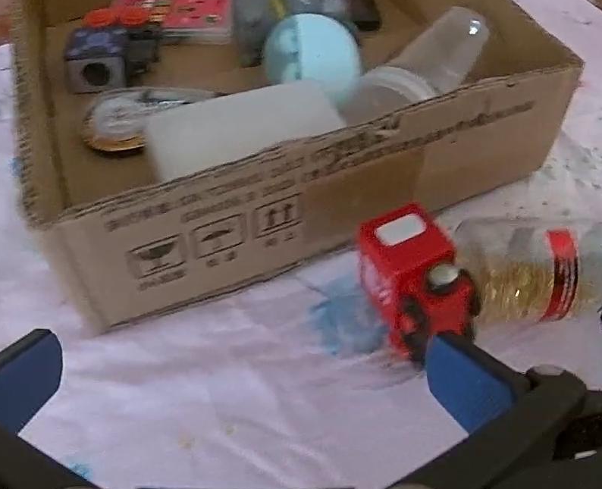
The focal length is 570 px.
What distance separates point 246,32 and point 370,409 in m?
0.202

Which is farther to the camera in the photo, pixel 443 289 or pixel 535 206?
pixel 535 206

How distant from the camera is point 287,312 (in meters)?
0.243

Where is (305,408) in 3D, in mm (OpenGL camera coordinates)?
(2, -65, -217)

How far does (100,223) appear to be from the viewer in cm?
17.5

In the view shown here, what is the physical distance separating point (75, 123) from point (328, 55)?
0.458 ft

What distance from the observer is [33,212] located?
0.557ft

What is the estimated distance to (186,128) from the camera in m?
0.227

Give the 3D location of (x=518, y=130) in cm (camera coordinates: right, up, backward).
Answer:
(10.3, 5.1, -24.7)

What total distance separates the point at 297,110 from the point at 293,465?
146 millimetres

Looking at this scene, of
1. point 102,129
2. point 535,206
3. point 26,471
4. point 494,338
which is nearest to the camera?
point 26,471

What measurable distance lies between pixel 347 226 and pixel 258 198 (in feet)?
0.183

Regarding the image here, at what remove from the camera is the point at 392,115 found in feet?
0.663

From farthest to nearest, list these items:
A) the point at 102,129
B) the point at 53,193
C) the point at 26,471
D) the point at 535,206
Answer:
the point at 535,206 → the point at 102,129 → the point at 53,193 → the point at 26,471

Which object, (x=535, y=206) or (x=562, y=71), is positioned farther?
(x=535, y=206)

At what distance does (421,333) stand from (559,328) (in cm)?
8.6

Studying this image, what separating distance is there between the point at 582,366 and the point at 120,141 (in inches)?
9.62

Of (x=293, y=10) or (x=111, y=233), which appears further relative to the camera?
(x=293, y=10)

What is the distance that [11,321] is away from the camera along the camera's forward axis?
0.227 meters

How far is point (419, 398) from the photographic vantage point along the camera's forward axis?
0.729 feet

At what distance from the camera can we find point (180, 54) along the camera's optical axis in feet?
1.067

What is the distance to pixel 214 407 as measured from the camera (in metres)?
0.215

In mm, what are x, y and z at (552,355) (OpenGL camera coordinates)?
(114, -51, -234)
